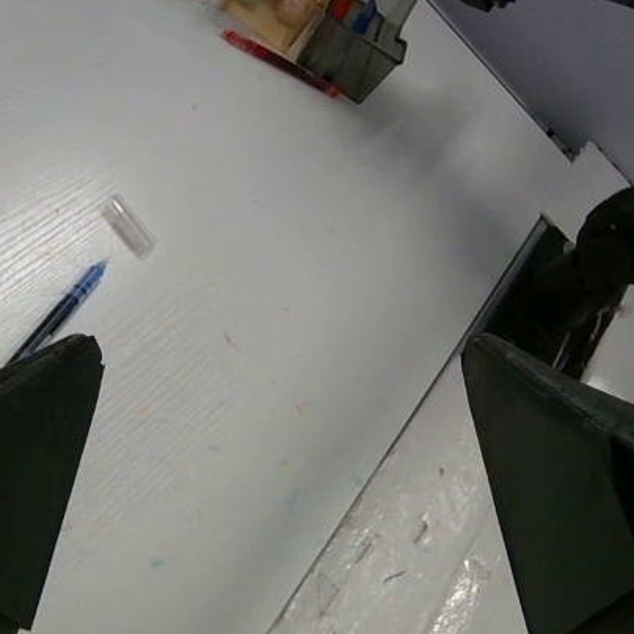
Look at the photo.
The red pen at pixel (234,38) is the destination. Which way should the blue pen at pixel (88,281) be pushed: left or right?
right
Toward the red pen at pixel (234,38), does the blue pen at pixel (88,281) need to move up or down in the image?
up
